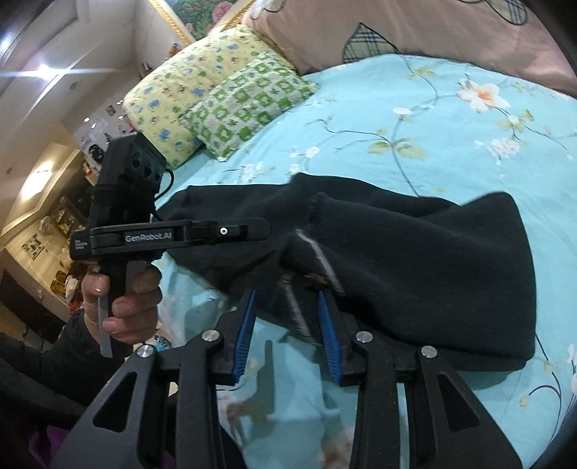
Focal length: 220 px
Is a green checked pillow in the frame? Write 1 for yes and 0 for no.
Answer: 1
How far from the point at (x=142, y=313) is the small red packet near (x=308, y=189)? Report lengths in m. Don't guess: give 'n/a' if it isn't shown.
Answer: n/a
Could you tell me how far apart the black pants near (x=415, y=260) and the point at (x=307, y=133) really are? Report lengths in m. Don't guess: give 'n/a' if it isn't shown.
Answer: 0.334 m.
